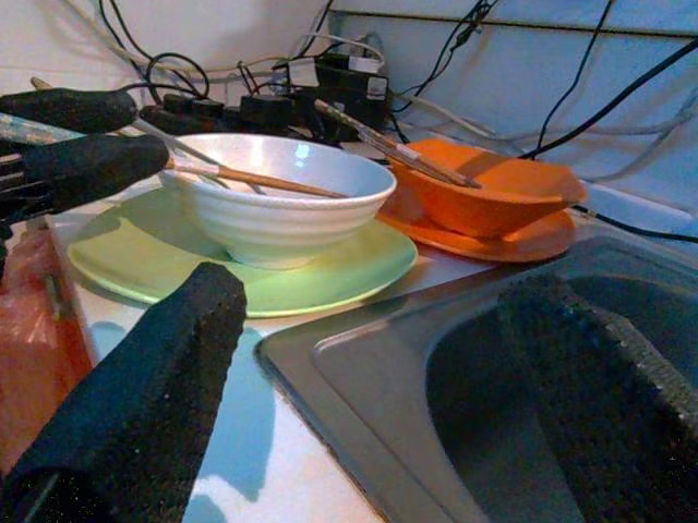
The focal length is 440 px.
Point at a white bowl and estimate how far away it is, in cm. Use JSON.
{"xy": [275, 229], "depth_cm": 24.8}
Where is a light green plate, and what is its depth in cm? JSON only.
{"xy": [139, 250], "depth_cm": 28.3}
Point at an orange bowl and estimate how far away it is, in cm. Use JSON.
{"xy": [478, 215], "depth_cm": 36.1}
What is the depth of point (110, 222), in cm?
30.9
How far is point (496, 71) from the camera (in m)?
0.582
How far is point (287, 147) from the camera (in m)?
0.356
